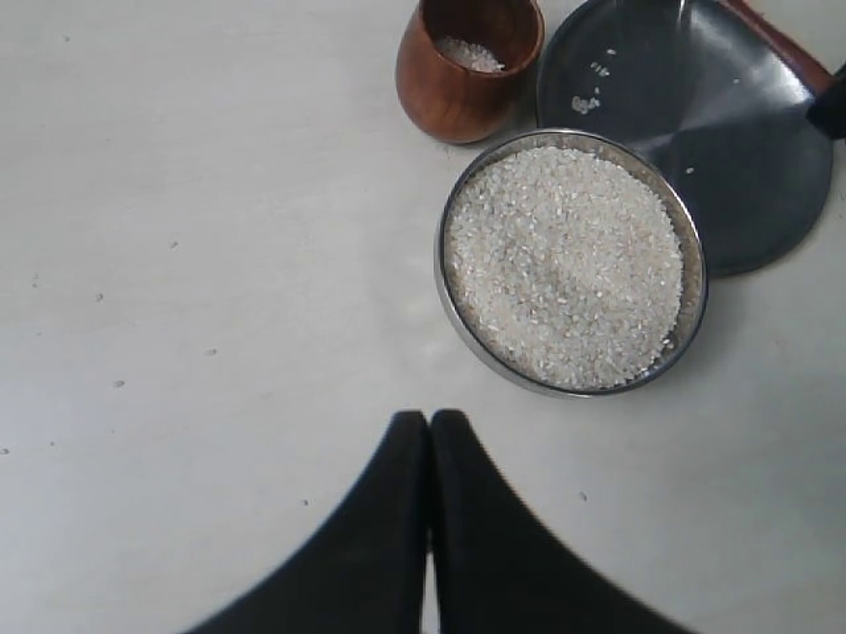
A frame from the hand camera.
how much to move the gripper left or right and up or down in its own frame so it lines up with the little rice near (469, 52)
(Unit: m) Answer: Right: 0.027 m, then up: 0.067 m.
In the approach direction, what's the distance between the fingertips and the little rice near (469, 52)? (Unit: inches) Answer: Around 12.1 in.
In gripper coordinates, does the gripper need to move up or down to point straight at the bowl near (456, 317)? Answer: Down.
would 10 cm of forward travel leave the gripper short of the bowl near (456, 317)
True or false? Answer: True.
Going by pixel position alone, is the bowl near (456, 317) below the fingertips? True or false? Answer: False.
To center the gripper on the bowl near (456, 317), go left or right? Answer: Right.
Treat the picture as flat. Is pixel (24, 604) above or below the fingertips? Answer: Below.
